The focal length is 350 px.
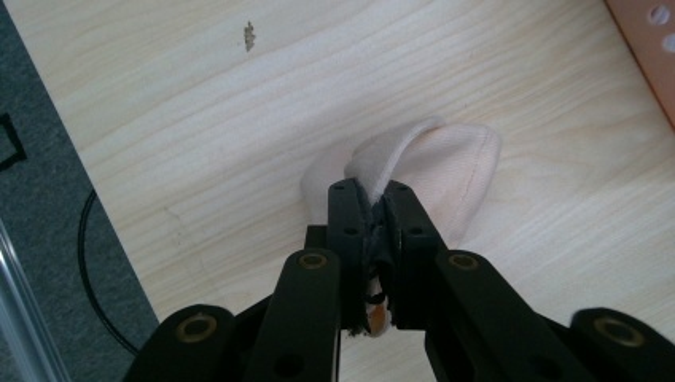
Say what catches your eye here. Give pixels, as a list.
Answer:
- peach-coloured cloth (444, 171)

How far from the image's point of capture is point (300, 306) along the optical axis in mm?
60

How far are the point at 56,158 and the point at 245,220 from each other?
35.05 inches

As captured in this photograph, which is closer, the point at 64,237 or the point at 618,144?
the point at 618,144

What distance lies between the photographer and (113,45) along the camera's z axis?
0.187 m

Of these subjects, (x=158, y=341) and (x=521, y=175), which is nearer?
(x=158, y=341)

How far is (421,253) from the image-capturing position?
78 millimetres

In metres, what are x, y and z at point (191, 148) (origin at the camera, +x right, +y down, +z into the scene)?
(-0.078, -0.023, 0.185)

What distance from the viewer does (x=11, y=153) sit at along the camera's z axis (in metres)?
0.819

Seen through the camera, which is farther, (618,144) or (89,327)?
(89,327)

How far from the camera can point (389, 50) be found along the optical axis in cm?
18.7

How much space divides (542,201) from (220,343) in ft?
0.603

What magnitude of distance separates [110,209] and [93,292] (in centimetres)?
81.6

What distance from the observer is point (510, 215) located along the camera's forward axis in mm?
185

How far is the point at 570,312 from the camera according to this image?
0.602ft

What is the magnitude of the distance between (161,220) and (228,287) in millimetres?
51

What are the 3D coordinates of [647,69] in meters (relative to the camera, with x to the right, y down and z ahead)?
(0.163, -0.064, 0.181)

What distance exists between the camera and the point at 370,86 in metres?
0.186
